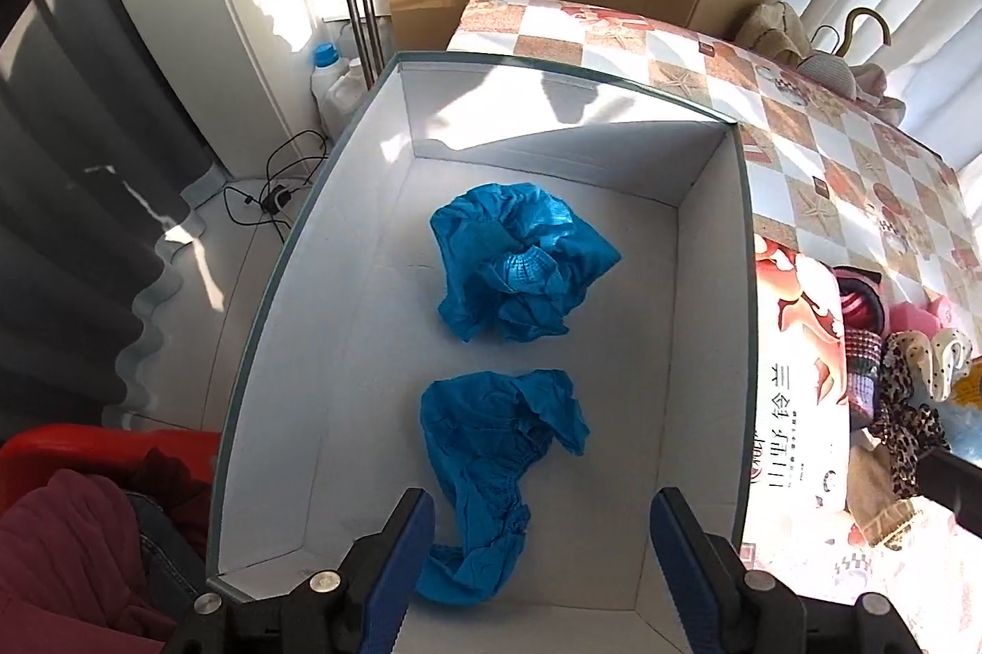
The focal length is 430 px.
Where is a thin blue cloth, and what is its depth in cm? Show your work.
Position in the image: (487, 427)
Edge pixels: (500, 588), (505, 376)
Span in pixels = sqrt((505 - 500)**2 + (588 - 376)**2) = 212 px
True span ~ 10.5 cm
Distance = focal length * true span / span in pixels = 430 * 10.5 / 212 = 21.3 cm
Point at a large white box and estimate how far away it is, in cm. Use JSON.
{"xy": [321, 439], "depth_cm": 22.6}
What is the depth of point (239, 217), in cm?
82.0
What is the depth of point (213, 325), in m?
0.772
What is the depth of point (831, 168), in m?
0.333
